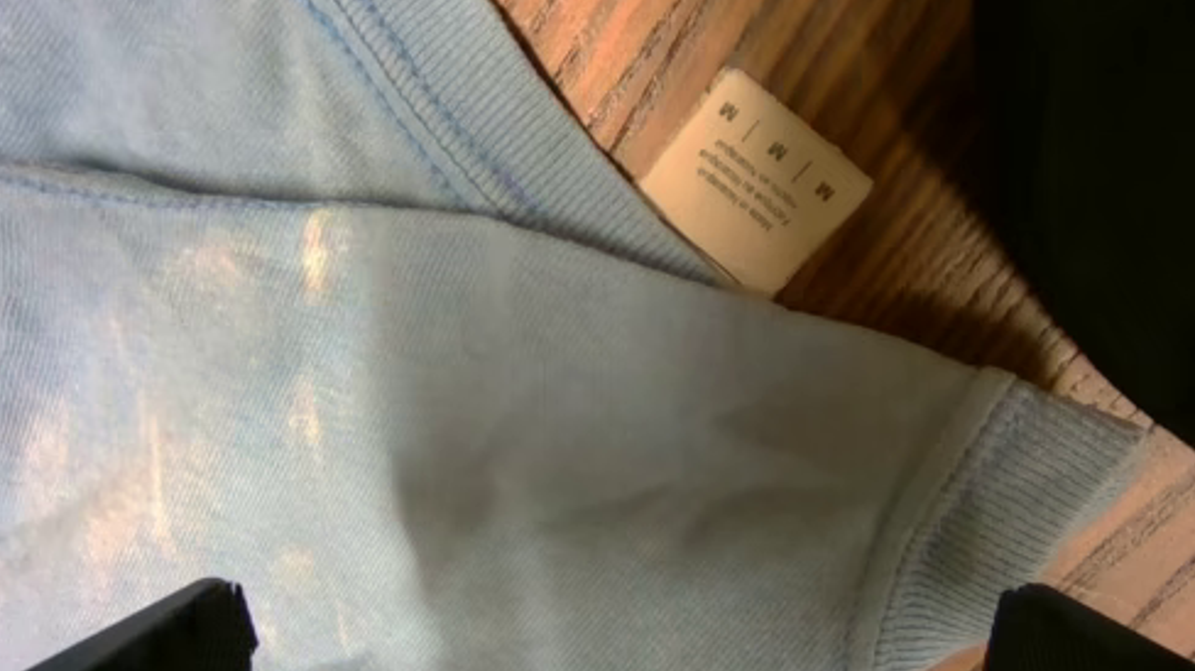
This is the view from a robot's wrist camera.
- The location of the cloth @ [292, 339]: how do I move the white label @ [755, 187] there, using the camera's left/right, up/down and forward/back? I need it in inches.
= left: 2.9, then down: 0.9, then forward: 0.8
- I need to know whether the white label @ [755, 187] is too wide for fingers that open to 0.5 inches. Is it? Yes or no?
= yes
